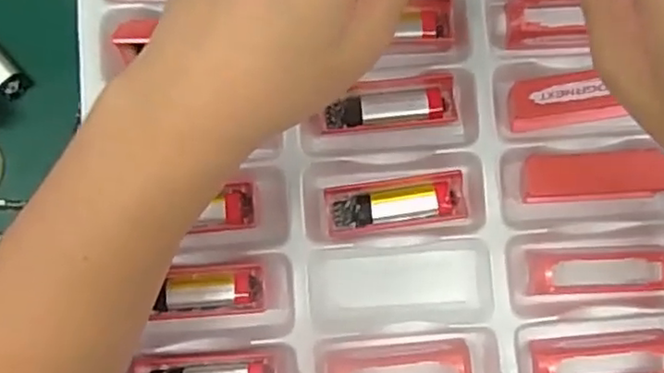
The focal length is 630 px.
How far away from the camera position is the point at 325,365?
344 millimetres

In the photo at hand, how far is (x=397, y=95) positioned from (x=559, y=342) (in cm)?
16.9

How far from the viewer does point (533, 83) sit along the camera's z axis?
35.1 centimetres

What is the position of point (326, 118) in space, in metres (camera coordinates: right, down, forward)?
(-0.002, -0.040, 0.371)

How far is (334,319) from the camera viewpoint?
1.162 ft

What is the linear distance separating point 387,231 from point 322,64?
0.502 ft

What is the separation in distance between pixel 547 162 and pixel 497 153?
2.14 inches

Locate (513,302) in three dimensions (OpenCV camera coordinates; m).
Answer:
(0.107, 0.068, 0.357)

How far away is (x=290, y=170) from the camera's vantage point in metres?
0.358

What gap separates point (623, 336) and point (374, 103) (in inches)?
7.67

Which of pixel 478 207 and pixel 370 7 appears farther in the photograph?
pixel 478 207

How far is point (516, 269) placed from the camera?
1.182ft

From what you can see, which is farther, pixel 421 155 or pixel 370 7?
pixel 421 155

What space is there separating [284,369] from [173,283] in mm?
79

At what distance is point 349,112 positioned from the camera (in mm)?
368

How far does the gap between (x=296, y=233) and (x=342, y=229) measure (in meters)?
0.026

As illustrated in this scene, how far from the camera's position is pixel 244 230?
0.362m

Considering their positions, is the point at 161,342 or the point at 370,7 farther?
the point at 161,342

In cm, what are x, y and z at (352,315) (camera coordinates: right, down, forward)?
(1.3, 7.4, 35.7)

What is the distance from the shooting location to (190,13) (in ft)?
0.746

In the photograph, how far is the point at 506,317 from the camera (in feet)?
1.109
